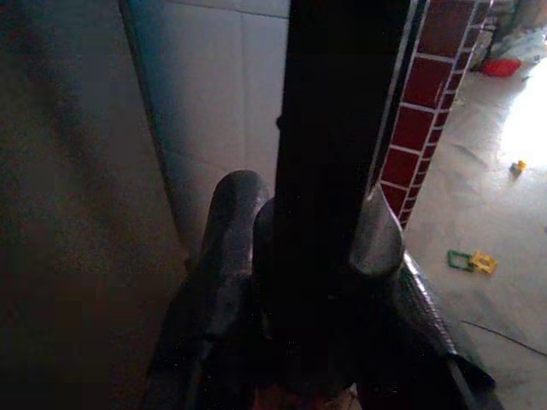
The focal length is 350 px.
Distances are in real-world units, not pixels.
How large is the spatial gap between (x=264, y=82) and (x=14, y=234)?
1.011ft

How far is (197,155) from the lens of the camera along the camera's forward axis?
0.568m

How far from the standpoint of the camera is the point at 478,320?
91.4 centimetres

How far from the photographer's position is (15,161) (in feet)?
1.021

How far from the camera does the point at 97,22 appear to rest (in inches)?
13.37

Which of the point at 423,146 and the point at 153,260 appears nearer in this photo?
the point at 423,146

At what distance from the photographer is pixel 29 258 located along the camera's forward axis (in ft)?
1.158

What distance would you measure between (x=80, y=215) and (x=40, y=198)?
0.055 meters

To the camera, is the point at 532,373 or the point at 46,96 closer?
the point at 46,96

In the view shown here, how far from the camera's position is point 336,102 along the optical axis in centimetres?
6.1

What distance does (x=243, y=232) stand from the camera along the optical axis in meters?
0.073

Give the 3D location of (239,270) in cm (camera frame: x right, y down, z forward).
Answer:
(-0.7, 1.2, 6.5)

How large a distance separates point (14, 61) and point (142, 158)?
179 millimetres

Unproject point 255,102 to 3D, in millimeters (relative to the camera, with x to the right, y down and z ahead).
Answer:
(-26, -130, 448)

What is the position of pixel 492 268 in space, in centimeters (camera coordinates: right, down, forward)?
(65.1, 19.6, 104.8)

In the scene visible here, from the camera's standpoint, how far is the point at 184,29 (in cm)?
44.0

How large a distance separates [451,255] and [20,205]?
1.102 metres

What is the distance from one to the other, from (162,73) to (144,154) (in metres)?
0.133

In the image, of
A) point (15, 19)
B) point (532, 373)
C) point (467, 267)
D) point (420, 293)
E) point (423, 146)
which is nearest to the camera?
point (420, 293)

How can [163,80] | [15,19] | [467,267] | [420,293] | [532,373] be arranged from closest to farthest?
[420,293] < [15,19] < [163,80] < [532,373] < [467,267]

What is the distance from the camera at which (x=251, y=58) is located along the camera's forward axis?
0.414 m

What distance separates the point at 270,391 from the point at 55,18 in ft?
1.186

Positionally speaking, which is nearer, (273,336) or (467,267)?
(273,336)
